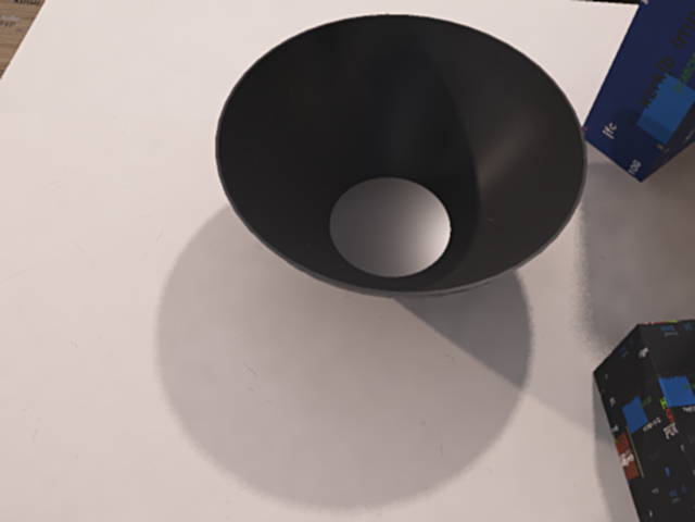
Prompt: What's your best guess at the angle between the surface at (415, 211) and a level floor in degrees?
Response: 0 deg

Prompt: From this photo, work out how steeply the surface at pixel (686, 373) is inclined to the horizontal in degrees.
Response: 0 deg

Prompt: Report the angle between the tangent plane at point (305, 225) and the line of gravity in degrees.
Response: 39 deg

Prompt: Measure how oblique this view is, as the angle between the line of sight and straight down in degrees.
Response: 31 deg

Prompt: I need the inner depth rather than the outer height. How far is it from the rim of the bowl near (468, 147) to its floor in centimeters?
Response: 7 cm

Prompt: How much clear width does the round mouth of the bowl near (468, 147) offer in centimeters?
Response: 16 cm

